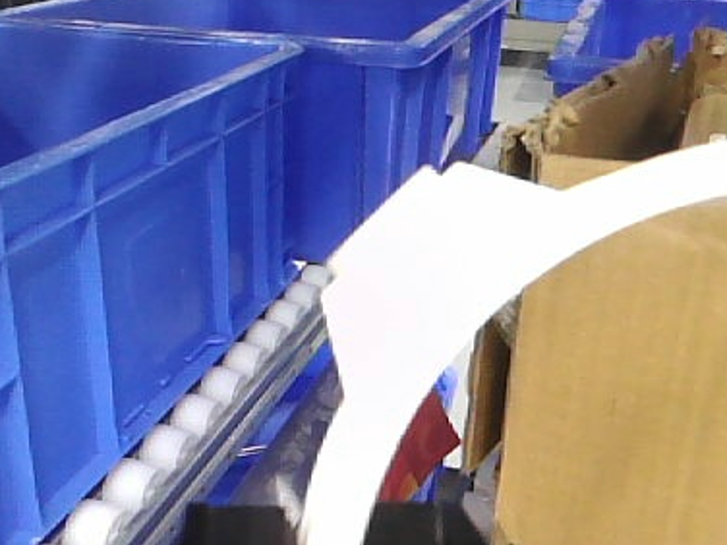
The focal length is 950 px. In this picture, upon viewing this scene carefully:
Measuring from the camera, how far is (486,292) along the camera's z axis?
0.354 feet

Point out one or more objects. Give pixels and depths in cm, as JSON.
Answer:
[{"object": "cardboard box", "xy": [691, 426], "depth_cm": 33.8}]

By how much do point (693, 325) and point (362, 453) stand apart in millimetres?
249

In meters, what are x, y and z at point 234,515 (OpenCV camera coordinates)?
(-0.014, 0.027, 0.104)

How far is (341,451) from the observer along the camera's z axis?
10.6 cm

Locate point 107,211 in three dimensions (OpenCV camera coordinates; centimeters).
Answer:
(-11.7, -2.8, 42.8)

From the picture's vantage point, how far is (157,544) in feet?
1.536

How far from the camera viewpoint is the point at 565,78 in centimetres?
62.1

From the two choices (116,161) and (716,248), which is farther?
(116,161)

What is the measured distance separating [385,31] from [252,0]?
15.7 cm

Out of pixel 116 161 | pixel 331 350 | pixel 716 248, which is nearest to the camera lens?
pixel 716 248

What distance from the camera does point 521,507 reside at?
1.226 feet

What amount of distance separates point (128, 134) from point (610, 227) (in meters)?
0.346

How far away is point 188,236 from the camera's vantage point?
0.516m

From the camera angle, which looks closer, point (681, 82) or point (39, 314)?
point (39, 314)

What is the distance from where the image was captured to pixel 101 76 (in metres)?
0.670

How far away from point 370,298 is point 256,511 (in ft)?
0.102

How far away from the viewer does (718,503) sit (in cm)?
34.3
